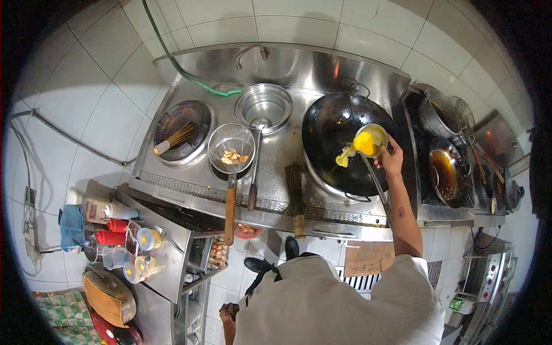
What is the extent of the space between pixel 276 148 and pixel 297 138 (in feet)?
0.402

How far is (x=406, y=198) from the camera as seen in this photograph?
37.0 cm

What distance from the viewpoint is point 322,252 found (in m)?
1.358

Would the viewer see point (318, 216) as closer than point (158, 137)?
Yes

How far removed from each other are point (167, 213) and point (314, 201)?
2.729 feet

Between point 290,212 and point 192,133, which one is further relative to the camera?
point 192,133

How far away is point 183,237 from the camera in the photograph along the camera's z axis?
0.645 m

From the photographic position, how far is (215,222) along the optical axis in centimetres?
103.0

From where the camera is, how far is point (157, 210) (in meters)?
0.856

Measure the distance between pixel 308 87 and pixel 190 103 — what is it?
70.6cm

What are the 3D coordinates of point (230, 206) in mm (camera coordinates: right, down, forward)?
(-164, 122, 634)

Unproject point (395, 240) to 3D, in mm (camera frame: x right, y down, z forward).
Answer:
(322, 179, 365)

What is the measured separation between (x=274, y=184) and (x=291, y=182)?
0.081 m

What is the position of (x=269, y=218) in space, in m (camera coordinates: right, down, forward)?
(-0.024, 0.188, 0.726)

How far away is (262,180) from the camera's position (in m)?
0.802

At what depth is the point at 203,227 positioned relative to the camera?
1.001 metres

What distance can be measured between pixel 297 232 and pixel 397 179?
1.330ft

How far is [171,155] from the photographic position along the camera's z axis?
80.0 centimetres

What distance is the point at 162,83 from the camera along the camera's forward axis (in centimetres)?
97.2

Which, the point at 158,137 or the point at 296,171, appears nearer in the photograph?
the point at 296,171

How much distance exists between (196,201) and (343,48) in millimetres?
1046
